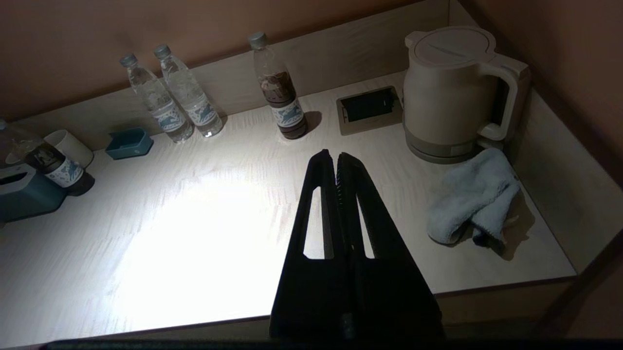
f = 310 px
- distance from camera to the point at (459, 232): 45.9 centimeters.
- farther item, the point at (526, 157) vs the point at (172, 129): The point at (172, 129).
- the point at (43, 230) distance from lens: 75.4 centimeters.
